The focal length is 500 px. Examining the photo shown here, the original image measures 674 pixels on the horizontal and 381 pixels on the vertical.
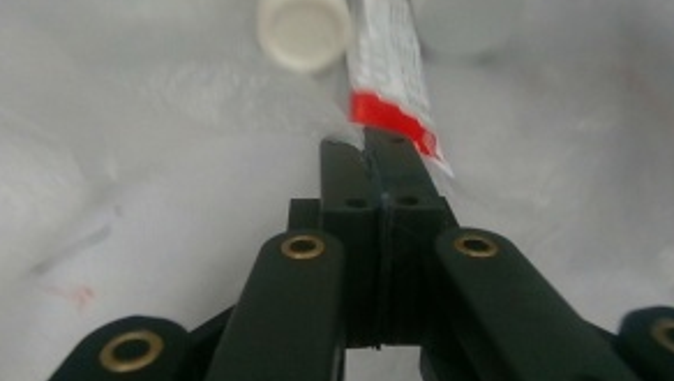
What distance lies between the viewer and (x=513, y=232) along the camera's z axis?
15.2 cm

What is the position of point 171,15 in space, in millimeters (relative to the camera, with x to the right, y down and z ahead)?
(-60, -64, 184)

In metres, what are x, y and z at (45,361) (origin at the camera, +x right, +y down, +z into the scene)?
(-0.067, 0.039, 0.113)

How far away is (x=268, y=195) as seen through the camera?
14.6 cm

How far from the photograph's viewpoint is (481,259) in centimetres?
7.7

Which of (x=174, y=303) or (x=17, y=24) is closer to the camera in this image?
(x=174, y=303)

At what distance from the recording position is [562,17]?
8.86 inches

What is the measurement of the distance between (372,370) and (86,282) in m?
0.075

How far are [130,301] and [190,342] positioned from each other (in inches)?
2.69

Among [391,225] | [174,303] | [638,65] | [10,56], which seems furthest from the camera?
[638,65]

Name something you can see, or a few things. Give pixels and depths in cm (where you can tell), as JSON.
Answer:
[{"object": "clear crinkled plastic bag", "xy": [19, 135]}, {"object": "red-and-white squeeze tube", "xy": [384, 54], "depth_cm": 16.3}]

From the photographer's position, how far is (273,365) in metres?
0.056

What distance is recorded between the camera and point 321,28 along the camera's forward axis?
6.87 inches

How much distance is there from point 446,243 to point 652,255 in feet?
0.362

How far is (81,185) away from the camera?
0.457 ft

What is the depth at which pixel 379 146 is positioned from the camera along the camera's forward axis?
0.123 metres

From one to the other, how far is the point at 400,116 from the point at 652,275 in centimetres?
9.1

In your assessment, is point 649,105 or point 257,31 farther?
point 649,105
